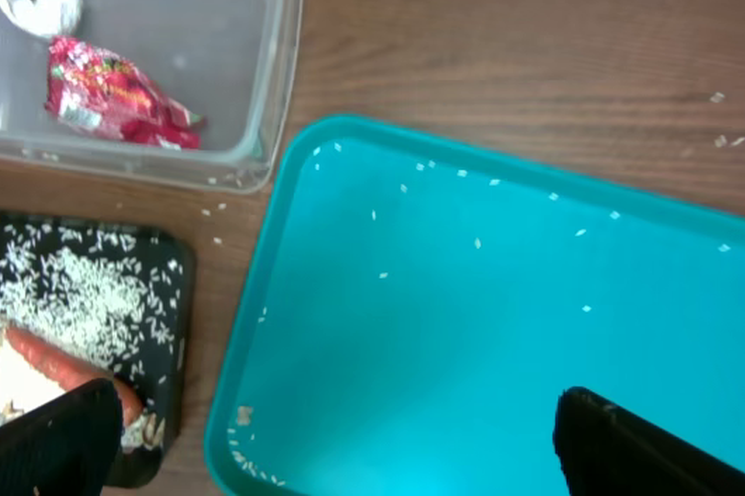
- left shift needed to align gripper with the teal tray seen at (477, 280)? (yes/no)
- no
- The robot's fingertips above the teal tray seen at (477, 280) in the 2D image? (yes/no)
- no
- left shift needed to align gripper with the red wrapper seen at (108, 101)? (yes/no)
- yes
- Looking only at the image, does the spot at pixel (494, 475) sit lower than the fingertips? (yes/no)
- yes
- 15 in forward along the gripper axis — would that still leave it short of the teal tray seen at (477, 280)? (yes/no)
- no
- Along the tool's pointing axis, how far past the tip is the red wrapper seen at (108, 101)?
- 0.284 m
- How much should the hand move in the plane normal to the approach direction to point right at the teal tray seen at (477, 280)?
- 0.102 m to the right, 0.102 m down
